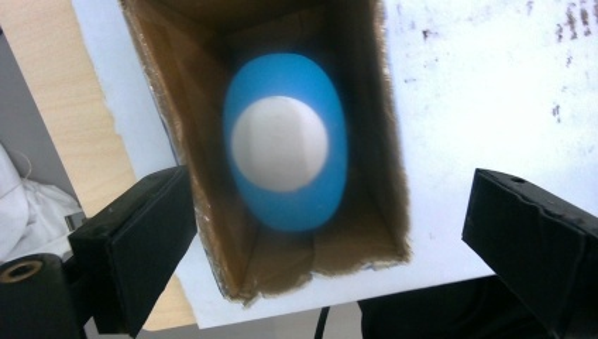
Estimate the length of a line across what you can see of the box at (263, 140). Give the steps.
Real size ~ 9.5 cm
Edge pixels: (178, 152), (395, 124)
Size in pixels = sqrt((395 - 178)**2 + (152 - 124)**2) = 219 px
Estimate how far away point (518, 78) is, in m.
0.276
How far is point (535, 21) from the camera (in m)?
0.264
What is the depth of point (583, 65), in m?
0.272
